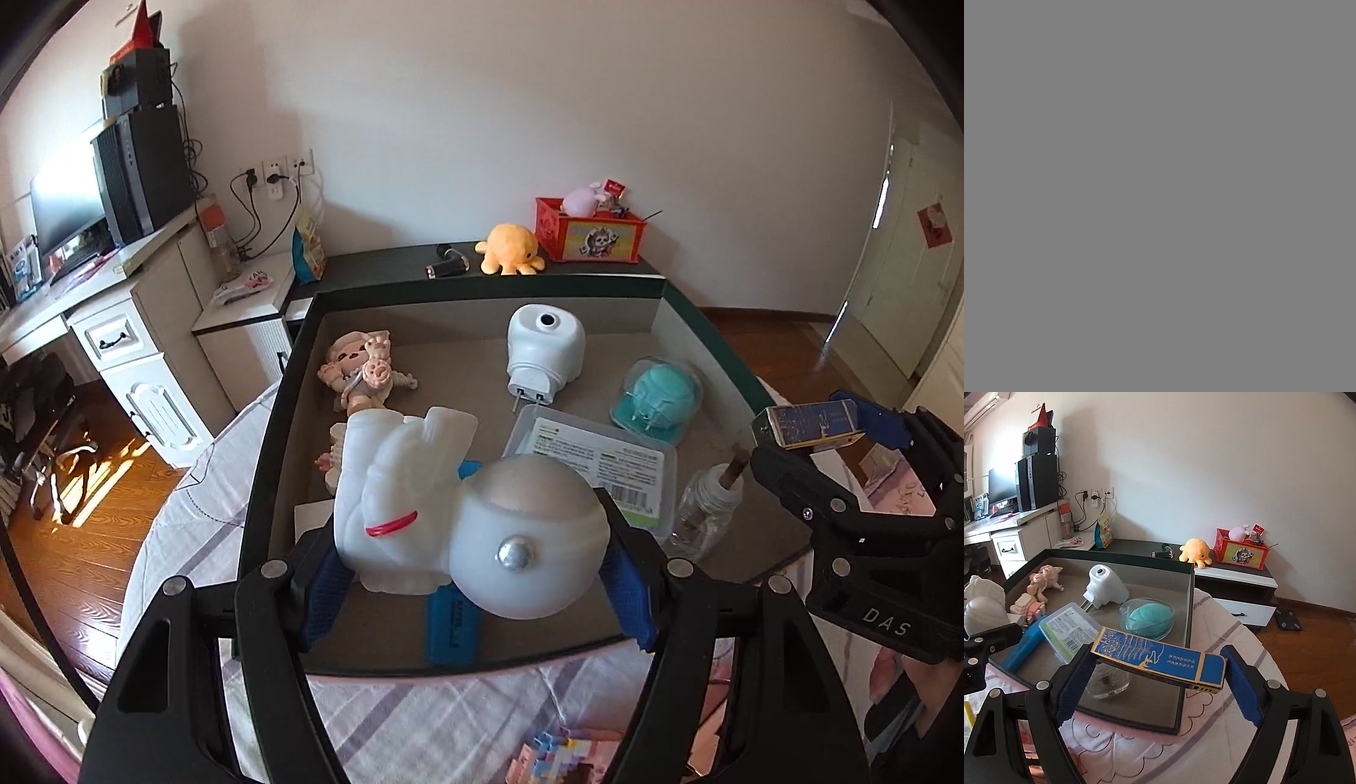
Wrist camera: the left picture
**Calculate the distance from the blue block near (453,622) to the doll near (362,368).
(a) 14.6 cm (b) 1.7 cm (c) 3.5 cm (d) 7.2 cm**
(a) 14.6 cm

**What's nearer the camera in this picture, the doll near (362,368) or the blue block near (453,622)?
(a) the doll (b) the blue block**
(b) the blue block

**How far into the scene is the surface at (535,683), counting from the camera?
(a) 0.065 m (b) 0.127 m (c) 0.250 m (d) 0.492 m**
(b) 0.127 m

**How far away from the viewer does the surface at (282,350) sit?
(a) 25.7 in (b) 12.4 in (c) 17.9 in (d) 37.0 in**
(d) 37.0 in

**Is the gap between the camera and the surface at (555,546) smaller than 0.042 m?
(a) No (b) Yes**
(a) No

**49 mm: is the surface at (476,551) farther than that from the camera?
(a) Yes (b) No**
(a) Yes

